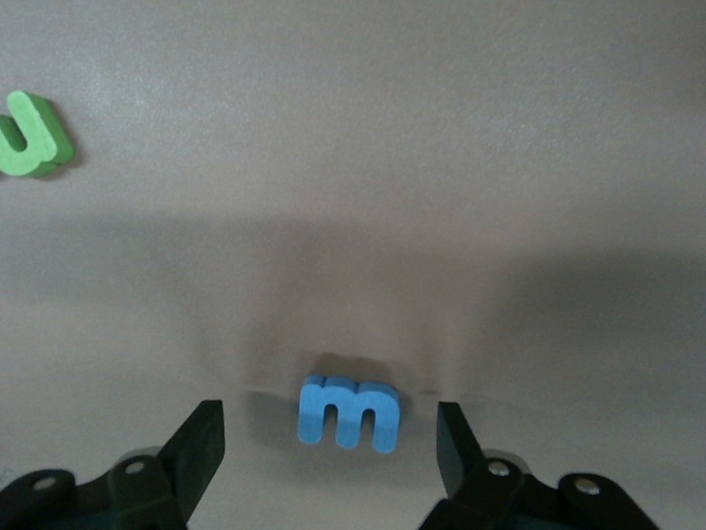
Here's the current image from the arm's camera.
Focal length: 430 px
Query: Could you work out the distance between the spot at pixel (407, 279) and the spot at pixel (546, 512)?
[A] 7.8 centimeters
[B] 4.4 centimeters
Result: A
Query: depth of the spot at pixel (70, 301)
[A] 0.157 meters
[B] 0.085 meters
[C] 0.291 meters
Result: A
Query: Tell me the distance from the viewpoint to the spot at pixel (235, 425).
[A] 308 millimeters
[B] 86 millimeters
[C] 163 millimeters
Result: C
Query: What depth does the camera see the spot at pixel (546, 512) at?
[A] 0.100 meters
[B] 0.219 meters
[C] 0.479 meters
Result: A
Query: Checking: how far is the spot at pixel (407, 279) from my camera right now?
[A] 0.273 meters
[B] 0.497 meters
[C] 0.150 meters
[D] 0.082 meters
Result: C
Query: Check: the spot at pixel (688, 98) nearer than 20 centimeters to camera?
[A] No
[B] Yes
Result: B
